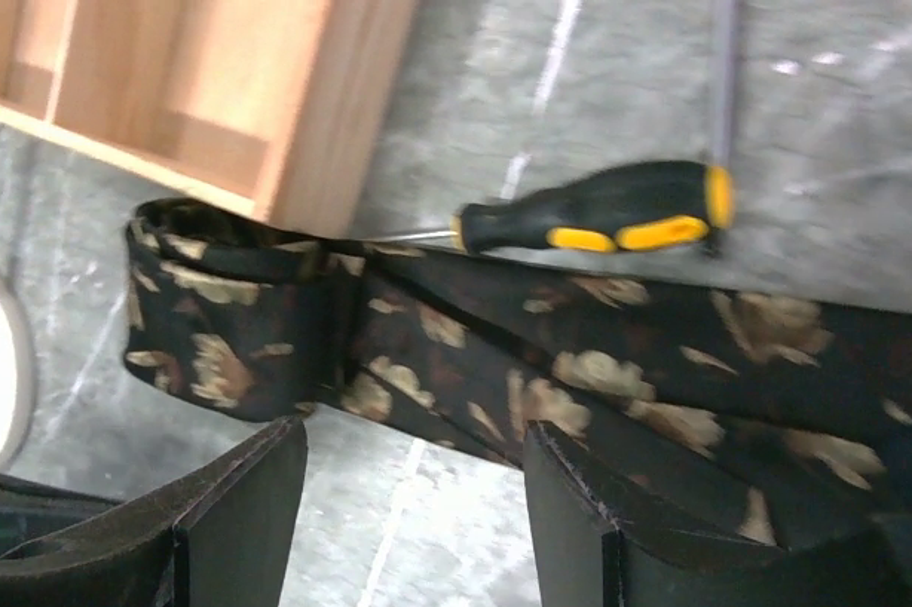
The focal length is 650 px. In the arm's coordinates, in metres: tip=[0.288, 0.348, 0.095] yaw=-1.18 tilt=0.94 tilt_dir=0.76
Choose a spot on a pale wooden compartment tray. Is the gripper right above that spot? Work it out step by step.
Pale wooden compartment tray: pixel (223, 95)
Going straight down, the gripper lands at: (515, 407)
Offset right in the image ≈ -0.129 m
Offset up in the image ≈ 0.125 m
Image right, in the arm's axes = (cos(yaw), sin(yaw)) = (cos(-1.18), sin(-1.18)) = (0.381, -0.925)
Image up, in the arm's axes = (-sin(yaw), cos(yaw)) = (0.925, 0.381)
Move = offset right × image right + offset up × image up = -0.129 × (0.381, -0.925) + 0.125 × (0.925, 0.381) = (0.066, 0.167) m
Target = tip + move = (0.288, 0.348) + (0.066, 0.167) = (0.354, 0.515) m
Distance to move = √(0.066² + 0.167²) = 0.180 m
Lined up (within 0.02 m)? 0.180 ≥ 0.02, so no
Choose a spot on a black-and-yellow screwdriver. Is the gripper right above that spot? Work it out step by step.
Black-and-yellow screwdriver: pixel (655, 204)
Going straight down, the gripper lands at: (515, 407)
Offset right in the image ≈ 0.046 m
Offset up in the image ≈ 0.059 m
Image right, in the arm's axes = (cos(yaw), sin(yaw)) = (cos(-1.18), sin(-1.18)) = (0.381, -0.925)
Image up, in the arm's axes = (-sin(yaw), cos(yaw)) = (0.925, 0.381)
Move = offset right × image right + offset up × image up = 0.046 × (0.381, -0.925) + 0.059 × (0.925, 0.381) = (0.072, -0.020) m
Target = tip + move = (0.288, 0.348) + (0.072, -0.020) = (0.360, 0.328) m
Distance to move = √(0.072² + (-0.020)²) = 0.075 m
Lined up (within 0.02 m)? 0.075 ≥ 0.02, so no
